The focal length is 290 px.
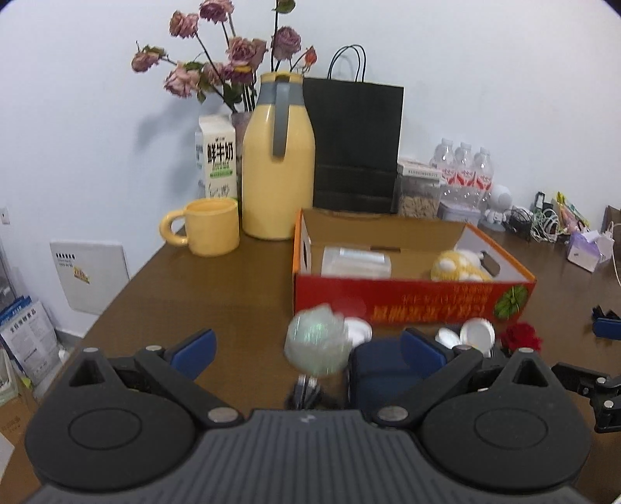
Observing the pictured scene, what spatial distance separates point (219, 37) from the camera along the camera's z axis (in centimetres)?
56.7

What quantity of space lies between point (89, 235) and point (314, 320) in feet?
3.230

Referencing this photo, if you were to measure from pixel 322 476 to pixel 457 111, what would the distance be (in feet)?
2.790

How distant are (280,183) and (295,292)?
257 mm

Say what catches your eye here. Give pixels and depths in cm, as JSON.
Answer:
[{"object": "brown wooden counter", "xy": [217, 295], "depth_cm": 37.4}]

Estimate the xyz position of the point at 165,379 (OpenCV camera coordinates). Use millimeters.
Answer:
(-42, 35, 73)

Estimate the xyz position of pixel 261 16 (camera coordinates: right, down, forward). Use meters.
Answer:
(-0.121, -0.622, 0.543)

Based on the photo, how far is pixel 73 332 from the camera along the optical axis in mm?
1044

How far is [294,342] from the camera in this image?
0.805 feet

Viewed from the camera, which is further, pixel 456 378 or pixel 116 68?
pixel 116 68

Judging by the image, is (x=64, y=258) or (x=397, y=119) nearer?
(x=397, y=119)

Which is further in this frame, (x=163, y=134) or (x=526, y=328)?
(x=163, y=134)

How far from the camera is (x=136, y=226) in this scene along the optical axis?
0.807 m

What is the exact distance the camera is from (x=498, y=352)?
0.265 metres

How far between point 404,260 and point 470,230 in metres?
0.147

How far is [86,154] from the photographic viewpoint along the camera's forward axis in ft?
2.274

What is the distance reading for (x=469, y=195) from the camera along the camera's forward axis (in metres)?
0.697

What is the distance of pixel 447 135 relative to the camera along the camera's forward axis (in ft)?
2.223
